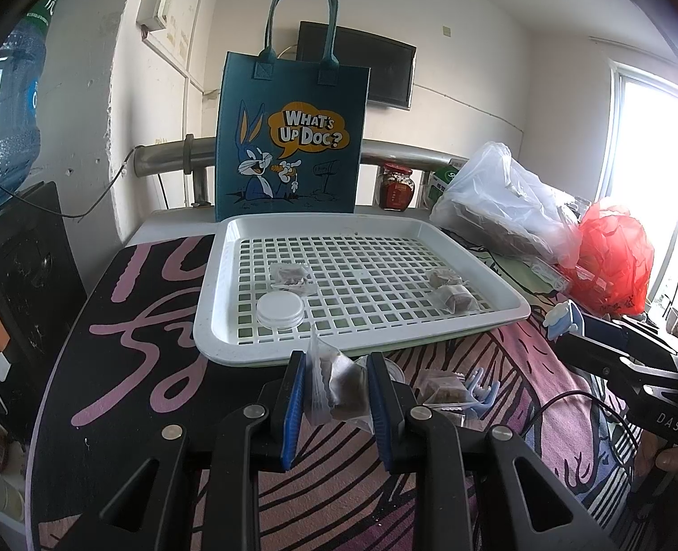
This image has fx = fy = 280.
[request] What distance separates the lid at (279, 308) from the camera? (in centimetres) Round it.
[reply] 22
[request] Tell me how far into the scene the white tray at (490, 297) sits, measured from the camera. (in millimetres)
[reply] 288
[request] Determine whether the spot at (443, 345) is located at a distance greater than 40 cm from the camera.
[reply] nope
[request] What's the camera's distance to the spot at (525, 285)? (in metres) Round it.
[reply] 0.35
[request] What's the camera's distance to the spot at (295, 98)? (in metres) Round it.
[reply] 0.39
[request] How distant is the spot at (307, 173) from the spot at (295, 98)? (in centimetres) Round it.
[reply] 14
